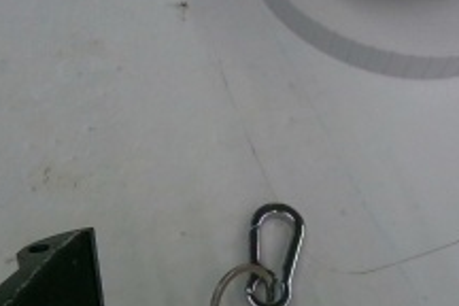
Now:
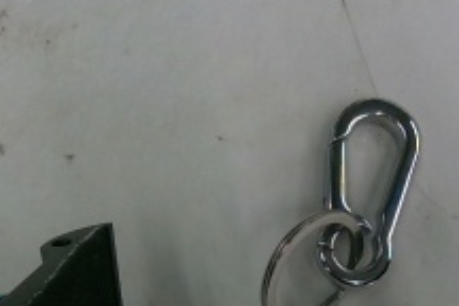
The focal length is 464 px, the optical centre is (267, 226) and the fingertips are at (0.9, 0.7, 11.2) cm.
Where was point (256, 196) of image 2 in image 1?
[206, 266]
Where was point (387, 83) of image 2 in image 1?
[283, 194]
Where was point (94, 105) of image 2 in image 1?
[103, 218]
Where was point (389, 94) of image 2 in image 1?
[285, 200]
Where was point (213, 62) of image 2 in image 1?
[177, 189]
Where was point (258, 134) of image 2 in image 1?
[205, 229]
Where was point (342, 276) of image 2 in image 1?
out of view
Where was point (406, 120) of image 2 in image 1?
[296, 214]
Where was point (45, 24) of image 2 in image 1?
[73, 174]
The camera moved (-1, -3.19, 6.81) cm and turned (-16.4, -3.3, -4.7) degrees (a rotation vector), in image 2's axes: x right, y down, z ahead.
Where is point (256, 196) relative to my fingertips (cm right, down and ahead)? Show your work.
Match in image 1: (206, 266)
Lens distortion: small
Corrected for the turn = (206, 266) rotated by (16.4, 3.3, 4.7) degrees = (235, 128)
Shift in y = 128 − 196 = -68 px
Pixels from centre = 128 − 226 = -98 px
Depth = (focal length × move down − pixels from centre × move ahead) ÷ shift = (464 × (-3.19) − (-98) × 6.81) ÷ (-68) = (-1480.16 − (-667.38)) ÷ (-68) = -812.78 ÷ (-68) = 12.0 cm
Right of the camera = (x − centre x) × depth ÷ focal length = (256 − 267) × 12.0 ÷ 464 = -0.3 cm
Down from the camera = (y − centre y) × depth ÷ focal length = (196 − 226) × 12.0 ÷ 464 = -0.8 cm
From the fingertips = (right, down, depth) − fingertips = (-0.3, -0.8, 12.0) − (0.9, 0.7, 11.2) = (-1.2, -1.5, 0.8) cm
Would closing now pinch that exact spot? maybe
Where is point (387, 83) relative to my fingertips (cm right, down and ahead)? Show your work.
Match in image 1: (283, 194)
Lens distortion: small
Corrected for the turn = (283, 194) rotated by (16.4, 3.3, 4.7) degrees = (320, 56)
Shift in x = 320 − 387 = -67 px
Pixels from centre = 320 − 267 = 53 px
Depth = (focal length × move right − pixels from centre × move ahead) ÷ shift = (464 × (-1) − 53 × 6.81) ÷ (-67) = (-464 − 360.93) ÷ (-67) = -824.93 ÷ (-67) = 12.3 cm
Right of the camera = (x − centre x) × depth ÷ focal length = (387 − 267) × 12.3 ÷ 464 = 3.2 cm
Down from the camera = (y − centre y) × depth ÷ focal length = (83 − 226) × 12.3 ÷ 464 = -3.8 cm
From the fingertips = (right, down, depth) − fingertips = (3.2, -3.8, 12.3) − (0.9, 0.7, 11.2) = (2.3, -4.5, 1.1) cm
Would closing now pinch that exact spot? no
